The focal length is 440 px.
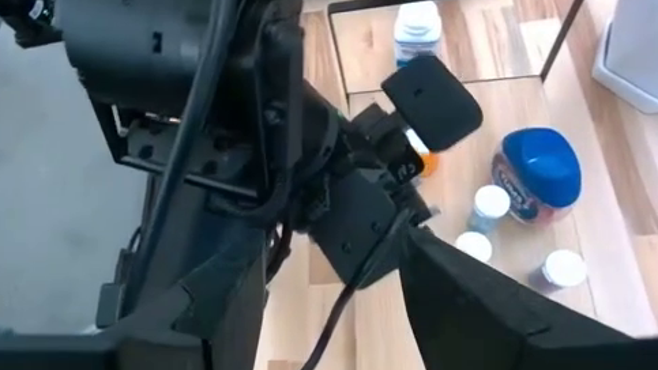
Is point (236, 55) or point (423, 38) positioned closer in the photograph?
point (236, 55)

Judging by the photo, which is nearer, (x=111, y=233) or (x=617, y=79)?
(x=617, y=79)

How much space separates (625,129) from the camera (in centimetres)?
48.0

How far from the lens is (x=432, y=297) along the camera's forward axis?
0.294 ft

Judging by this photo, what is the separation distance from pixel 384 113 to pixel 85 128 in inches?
65.66

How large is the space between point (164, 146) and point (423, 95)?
0.539ft

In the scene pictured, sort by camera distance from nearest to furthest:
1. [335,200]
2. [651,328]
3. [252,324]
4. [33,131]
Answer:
1. [252,324]
2. [335,200]
3. [651,328]
4. [33,131]

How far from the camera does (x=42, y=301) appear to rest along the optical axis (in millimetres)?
1402

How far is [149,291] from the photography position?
166 mm

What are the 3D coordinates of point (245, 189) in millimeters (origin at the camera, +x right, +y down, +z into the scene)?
(-33, 2, 171)

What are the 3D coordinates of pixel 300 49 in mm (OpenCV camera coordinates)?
(-10, -46, 148)

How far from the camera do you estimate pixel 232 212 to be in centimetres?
18.0

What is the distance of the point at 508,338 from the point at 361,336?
35.2cm

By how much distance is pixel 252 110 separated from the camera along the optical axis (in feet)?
0.491

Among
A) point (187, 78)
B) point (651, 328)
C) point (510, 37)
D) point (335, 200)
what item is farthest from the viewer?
point (510, 37)

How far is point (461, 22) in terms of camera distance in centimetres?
56.4

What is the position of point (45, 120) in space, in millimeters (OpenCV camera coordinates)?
(-1141, -260, 1672)

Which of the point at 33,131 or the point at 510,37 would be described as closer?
the point at 510,37

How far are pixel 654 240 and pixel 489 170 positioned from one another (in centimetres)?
16.2

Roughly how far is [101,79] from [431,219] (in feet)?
1.121

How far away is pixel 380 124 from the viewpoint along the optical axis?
11.31 inches

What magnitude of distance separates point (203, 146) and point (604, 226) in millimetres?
422

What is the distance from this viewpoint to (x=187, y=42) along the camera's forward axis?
13.0 centimetres
